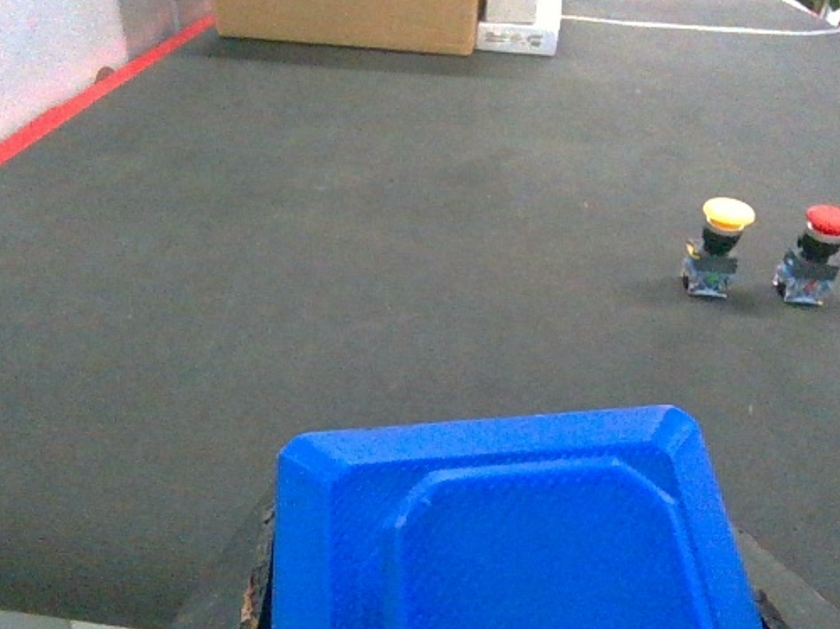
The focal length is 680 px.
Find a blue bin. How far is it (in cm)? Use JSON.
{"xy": [535, 569], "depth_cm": 6.7}
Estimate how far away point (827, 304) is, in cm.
57.6
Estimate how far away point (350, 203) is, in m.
0.71
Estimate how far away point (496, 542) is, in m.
0.07
